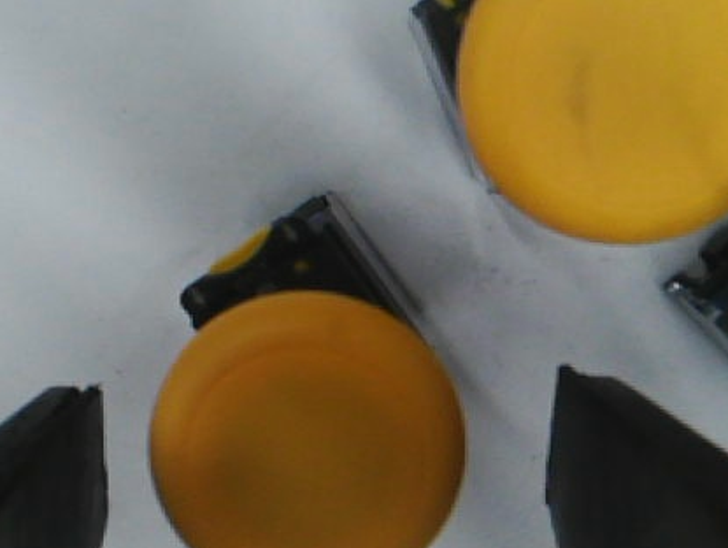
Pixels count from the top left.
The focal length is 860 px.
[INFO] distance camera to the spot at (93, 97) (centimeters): 16.8
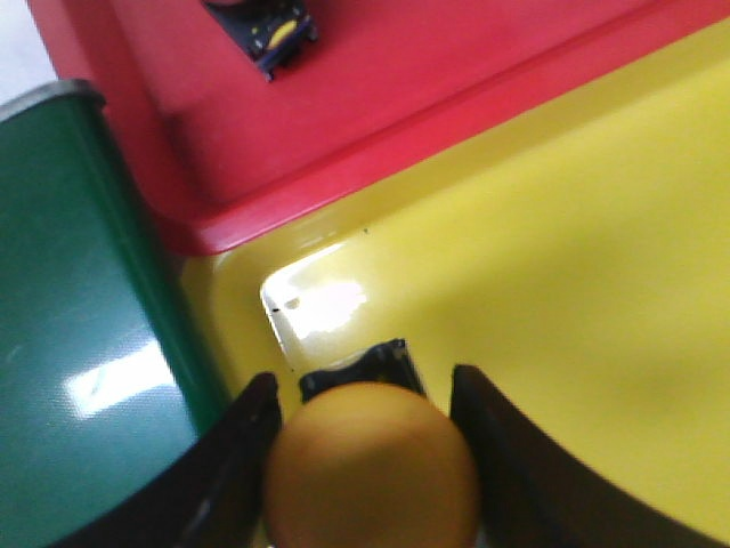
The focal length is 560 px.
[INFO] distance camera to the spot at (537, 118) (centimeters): 21.6
